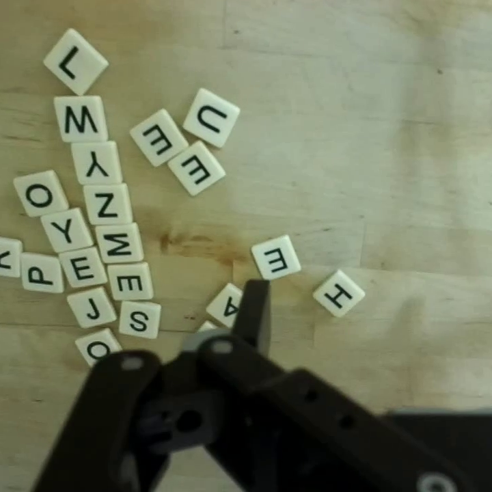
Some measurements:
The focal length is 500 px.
Give the depth of the tile seen at x=41, y=195 relative to the camera.
1: 112 millimeters
2: 223 millimeters
2
Give the depth of the block seen at x=211, y=118 relative to the camera.
1: 210 millimeters
2: 375 millimeters
1
How broad is the block seen at x=211, y=118?
19 millimeters
How much is the width of the tile seen at x=41, y=195?
20 millimeters
Now find how far the tile seen at x=41, y=195 is from the block seen at x=211, y=118.
1: 50 millimeters
2: 85 millimeters
2
